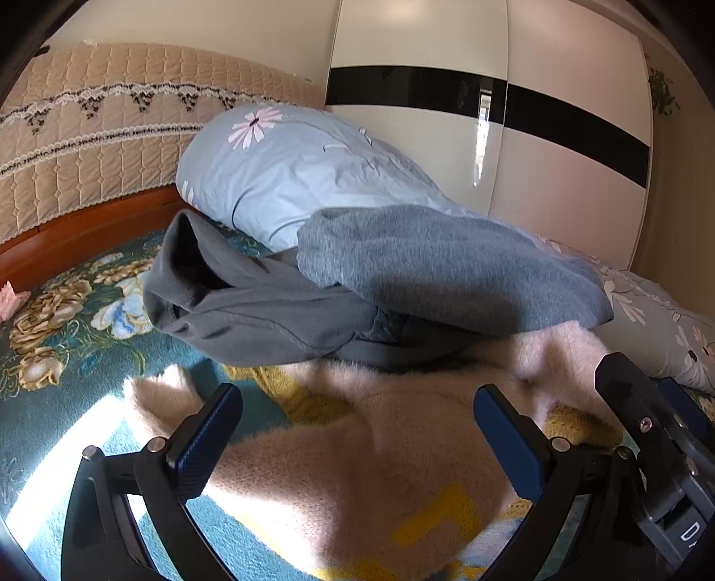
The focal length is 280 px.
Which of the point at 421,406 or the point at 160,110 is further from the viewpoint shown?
the point at 160,110

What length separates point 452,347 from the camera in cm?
16.7

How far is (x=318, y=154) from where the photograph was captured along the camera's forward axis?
1.607ft

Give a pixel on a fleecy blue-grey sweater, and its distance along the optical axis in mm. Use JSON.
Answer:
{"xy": [447, 277], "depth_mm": 164}

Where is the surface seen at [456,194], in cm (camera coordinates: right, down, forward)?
(54.4, -59.5, 133.2)

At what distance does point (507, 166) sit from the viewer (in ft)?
3.80

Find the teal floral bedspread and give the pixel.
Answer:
[58,402]

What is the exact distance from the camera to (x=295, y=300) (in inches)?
6.79

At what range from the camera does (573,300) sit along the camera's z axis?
148 millimetres

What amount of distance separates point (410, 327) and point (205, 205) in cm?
62.9

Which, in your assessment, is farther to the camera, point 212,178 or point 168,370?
point 212,178

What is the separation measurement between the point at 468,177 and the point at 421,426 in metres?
1.47

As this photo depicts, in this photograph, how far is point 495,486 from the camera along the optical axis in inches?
4.40

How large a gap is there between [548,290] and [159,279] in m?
0.28

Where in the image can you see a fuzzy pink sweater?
(358, 469)

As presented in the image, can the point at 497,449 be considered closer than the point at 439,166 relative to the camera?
Yes

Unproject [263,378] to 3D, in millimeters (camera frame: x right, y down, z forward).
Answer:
(-84, 68, 235)

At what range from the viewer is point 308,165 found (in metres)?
0.48

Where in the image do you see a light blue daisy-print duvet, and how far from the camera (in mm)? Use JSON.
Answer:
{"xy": [291, 179], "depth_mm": 484}

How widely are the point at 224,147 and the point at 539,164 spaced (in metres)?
1.44

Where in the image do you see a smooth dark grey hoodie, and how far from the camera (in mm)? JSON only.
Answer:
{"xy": [241, 313], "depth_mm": 172}

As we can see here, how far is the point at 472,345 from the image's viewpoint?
169mm
